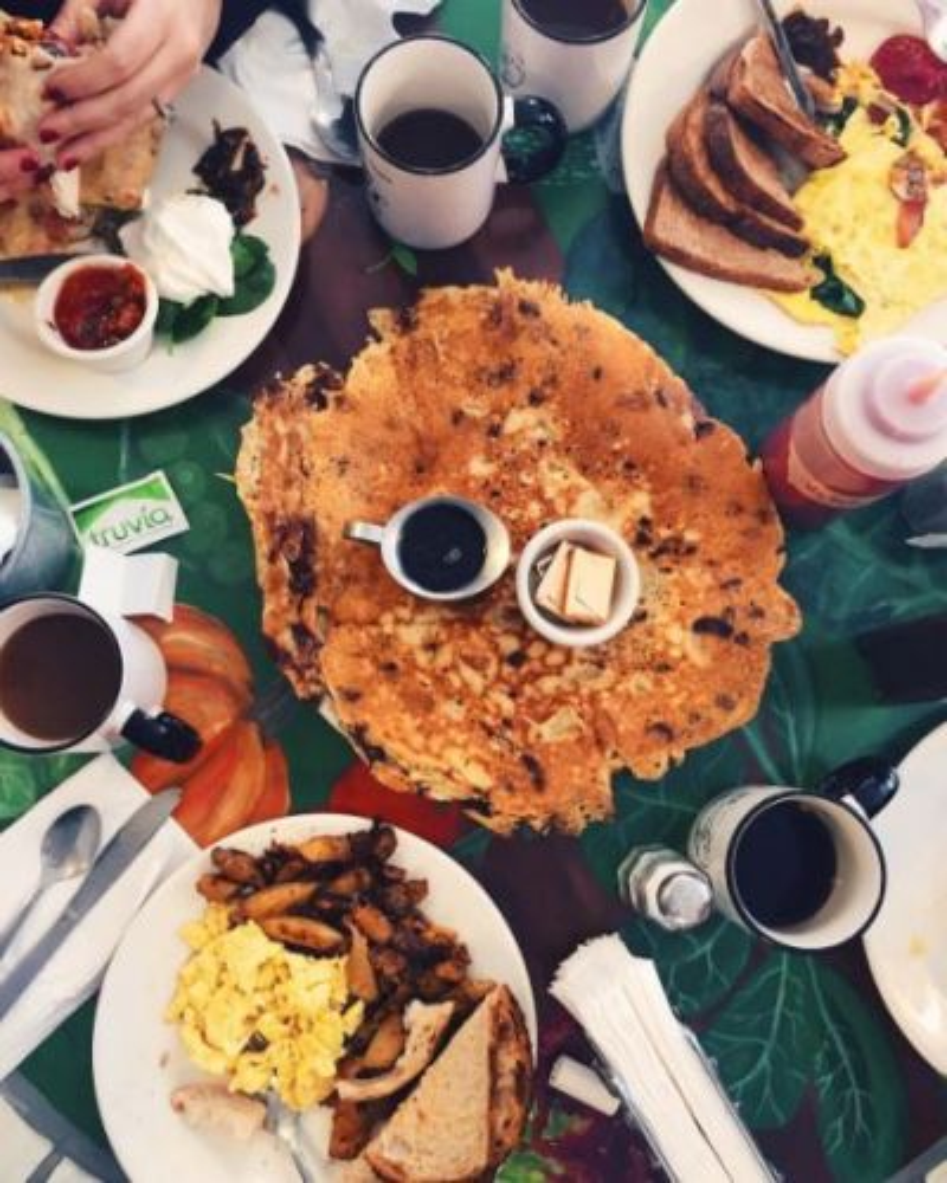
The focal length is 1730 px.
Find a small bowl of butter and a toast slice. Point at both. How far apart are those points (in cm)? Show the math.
Small bowl of butter: at (578, 583), depth ≈ 94.2 cm
Toast slice: at (716, 244), depth ≈ 100.0 cm
Difference in the image plane ≈ 21.3 cm
Depth difference = 100.0 − 94.2 = 5.8 cm
Distance = √(difference in the image plane² + depth difference²) = √(21.3² + 5.8²) = 22.1 cm
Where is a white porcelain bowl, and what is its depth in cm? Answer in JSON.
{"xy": [593, 542], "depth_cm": 96.4}
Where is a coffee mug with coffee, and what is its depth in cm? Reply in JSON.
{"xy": [446, 140], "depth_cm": 98.5}
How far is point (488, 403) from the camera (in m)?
1.002
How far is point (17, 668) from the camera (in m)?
0.925
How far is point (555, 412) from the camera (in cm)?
100.2
